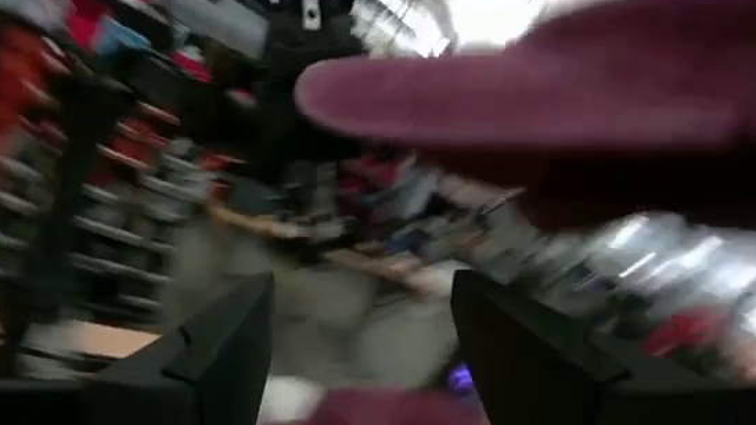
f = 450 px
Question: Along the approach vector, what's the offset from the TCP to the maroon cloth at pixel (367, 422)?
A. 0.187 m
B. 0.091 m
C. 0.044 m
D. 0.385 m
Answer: A. 0.187 m

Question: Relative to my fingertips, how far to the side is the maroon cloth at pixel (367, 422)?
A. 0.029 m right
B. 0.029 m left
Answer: A. 0.029 m right

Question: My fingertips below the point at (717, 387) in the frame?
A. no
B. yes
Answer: A. no

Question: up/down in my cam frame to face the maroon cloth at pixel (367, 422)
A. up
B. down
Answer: B. down

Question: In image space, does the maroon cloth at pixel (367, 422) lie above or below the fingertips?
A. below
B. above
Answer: A. below

